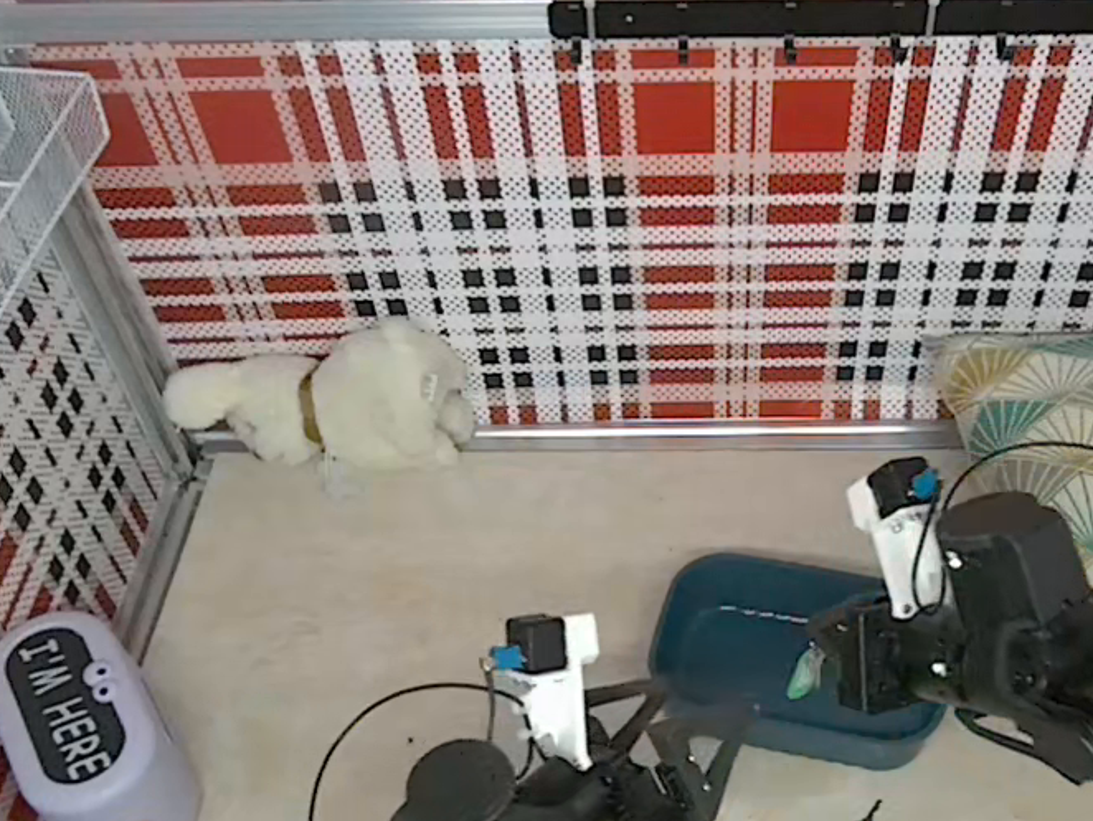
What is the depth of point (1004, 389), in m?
1.10
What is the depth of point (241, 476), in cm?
121.1
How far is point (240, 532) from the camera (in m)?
1.17
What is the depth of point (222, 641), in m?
1.09
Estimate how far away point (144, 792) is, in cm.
87.6
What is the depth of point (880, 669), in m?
0.71
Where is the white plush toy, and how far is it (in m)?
(387, 392), 1.136 m
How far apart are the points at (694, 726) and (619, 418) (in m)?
0.64
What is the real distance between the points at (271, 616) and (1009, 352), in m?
0.72
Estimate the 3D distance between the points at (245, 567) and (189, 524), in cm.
9.1
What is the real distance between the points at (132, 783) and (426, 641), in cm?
27.9
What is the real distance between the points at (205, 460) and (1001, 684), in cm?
93.6
